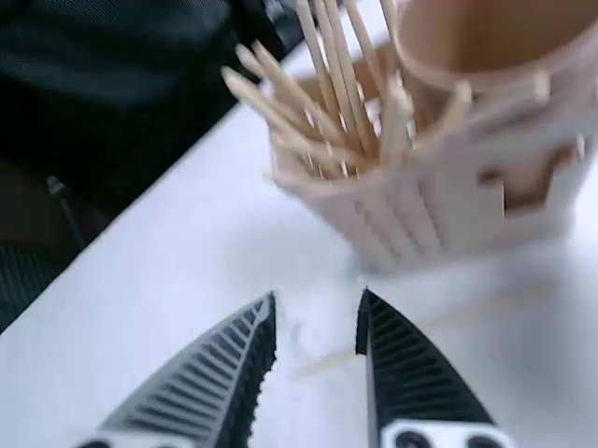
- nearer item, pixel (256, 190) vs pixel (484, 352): Pixel (484, 352)
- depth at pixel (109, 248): 39.2 centimeters
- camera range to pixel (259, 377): 10.6 centimeters
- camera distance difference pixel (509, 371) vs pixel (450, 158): 8.5 centimeters
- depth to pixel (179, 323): 34.5 centimeters
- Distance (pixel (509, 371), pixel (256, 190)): 22.2 centimeters
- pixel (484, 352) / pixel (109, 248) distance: 31.8 centimeters
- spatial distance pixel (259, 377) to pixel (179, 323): 25.6 centimeters
